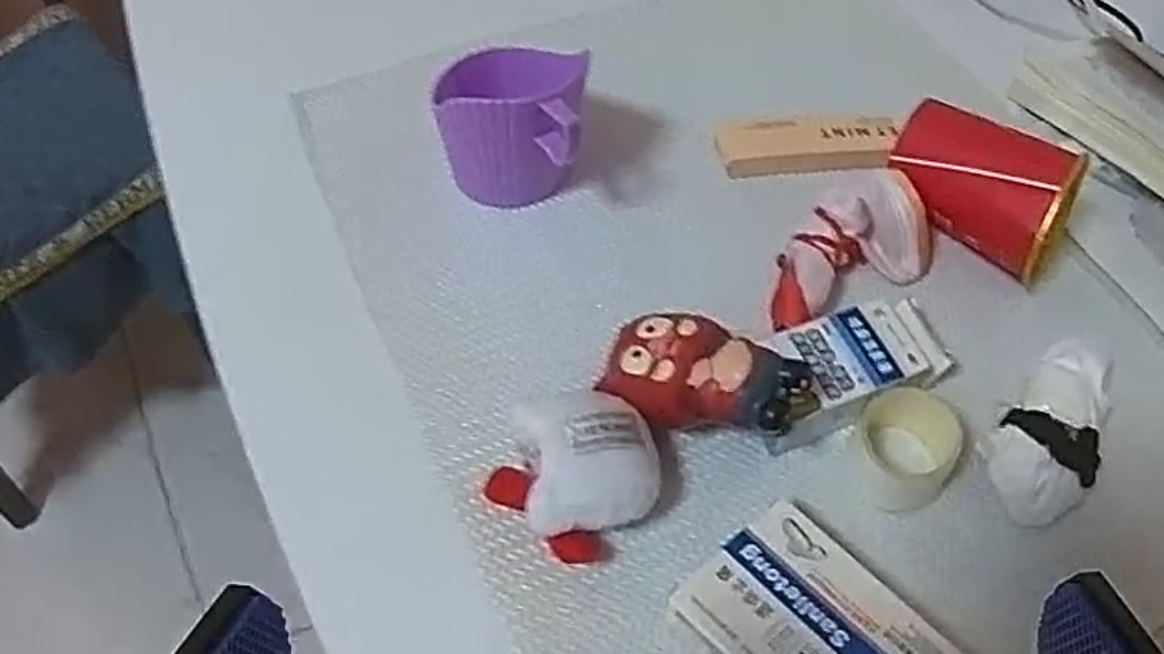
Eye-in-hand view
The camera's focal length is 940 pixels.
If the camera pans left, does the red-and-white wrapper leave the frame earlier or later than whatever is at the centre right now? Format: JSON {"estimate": "earlier"}
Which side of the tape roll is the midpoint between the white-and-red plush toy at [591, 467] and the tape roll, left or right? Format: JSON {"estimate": "left"}
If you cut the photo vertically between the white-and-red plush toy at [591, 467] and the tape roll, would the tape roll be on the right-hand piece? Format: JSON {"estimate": "yes"}
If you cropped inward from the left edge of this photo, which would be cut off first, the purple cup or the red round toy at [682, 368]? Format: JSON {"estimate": "the purple cup"}
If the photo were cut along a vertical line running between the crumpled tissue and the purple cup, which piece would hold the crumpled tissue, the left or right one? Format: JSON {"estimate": "right"}
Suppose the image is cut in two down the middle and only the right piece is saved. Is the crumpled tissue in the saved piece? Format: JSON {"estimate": "yes"}
